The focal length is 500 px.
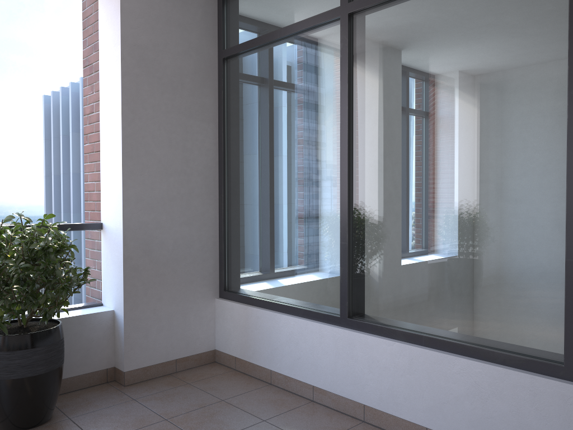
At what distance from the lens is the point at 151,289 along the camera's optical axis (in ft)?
11.5

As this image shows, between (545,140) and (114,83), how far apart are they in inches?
105

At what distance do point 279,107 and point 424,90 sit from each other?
1.12 m

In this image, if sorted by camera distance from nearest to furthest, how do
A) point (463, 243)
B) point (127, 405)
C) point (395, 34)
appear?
point (463, 243), point (395, 34), point (127, 405)

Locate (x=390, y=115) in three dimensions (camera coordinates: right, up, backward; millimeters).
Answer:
(571, 549, -2729)

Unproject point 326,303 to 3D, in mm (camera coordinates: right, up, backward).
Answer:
(250, -554, -3099)

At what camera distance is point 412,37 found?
2619mm

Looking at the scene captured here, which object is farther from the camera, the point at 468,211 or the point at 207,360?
the point at 207,360

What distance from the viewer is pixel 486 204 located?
7.69 ft

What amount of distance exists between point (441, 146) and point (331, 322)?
4.07 ft

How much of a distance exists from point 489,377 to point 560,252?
0.65 meters

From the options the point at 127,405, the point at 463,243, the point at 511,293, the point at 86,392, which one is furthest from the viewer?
the point at 86,392

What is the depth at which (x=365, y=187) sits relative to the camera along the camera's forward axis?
2859mm

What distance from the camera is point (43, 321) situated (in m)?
2.80

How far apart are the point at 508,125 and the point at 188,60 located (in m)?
2.35

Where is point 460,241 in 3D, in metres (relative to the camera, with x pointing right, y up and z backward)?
(0.86, -0.13, -2.45)

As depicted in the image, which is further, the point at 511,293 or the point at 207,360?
the point at 207,360

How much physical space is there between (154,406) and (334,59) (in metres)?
2.39

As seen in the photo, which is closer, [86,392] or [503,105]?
[503,105]

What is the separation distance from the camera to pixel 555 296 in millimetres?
2130

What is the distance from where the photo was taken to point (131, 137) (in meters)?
3.37

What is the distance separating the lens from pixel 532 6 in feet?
7.14

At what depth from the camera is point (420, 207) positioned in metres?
2.60
